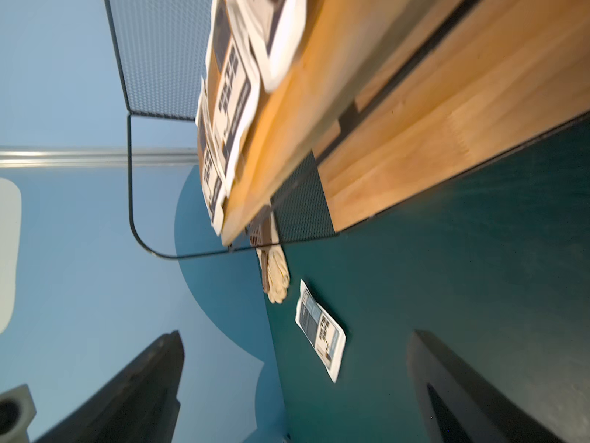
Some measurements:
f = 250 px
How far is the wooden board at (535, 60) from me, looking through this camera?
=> Approx. 15.0 centimeters
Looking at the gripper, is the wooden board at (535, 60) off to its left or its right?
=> Right
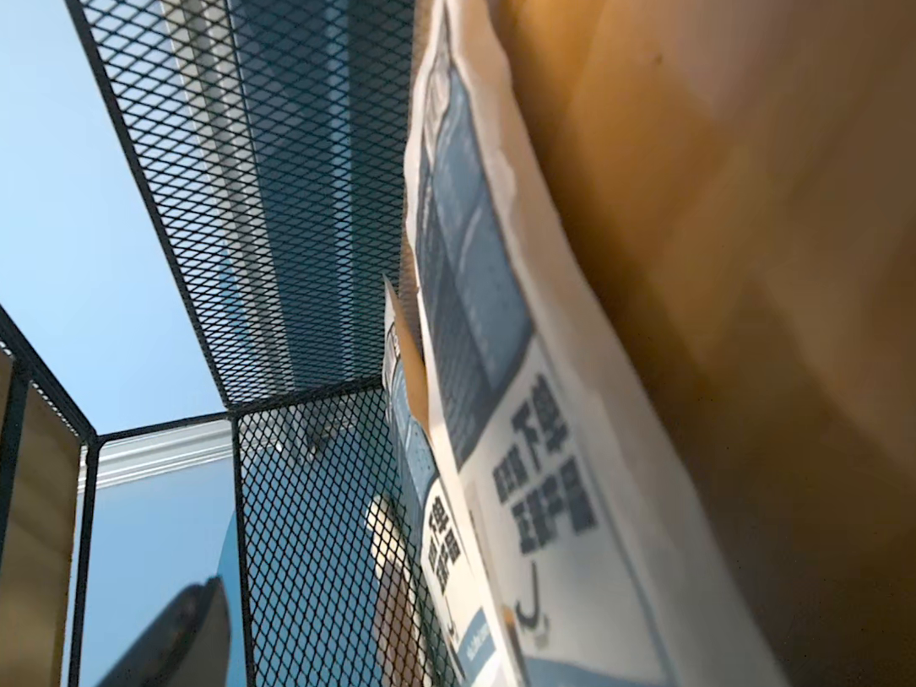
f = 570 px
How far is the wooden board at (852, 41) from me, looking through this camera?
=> Approx. 4.4 centimeters
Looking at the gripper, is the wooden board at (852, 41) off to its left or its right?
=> Right
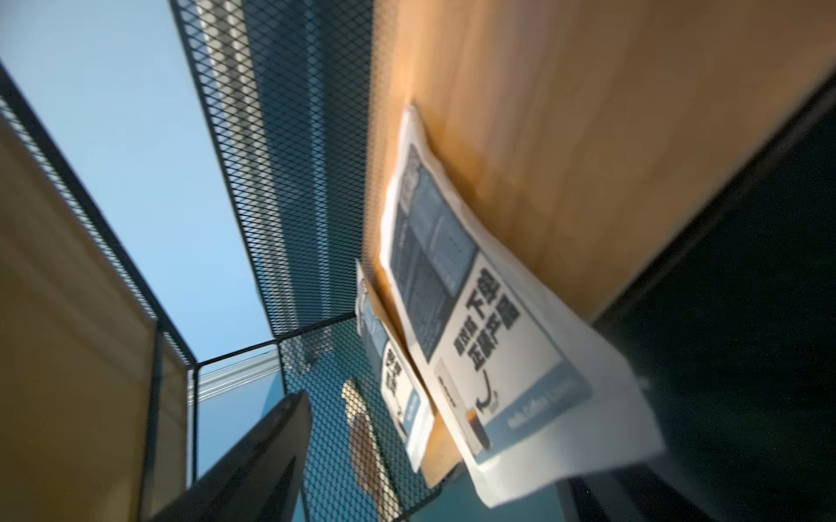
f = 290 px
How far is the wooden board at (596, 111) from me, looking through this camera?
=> Approx. 6.6 centimeters
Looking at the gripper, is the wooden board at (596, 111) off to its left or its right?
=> Right
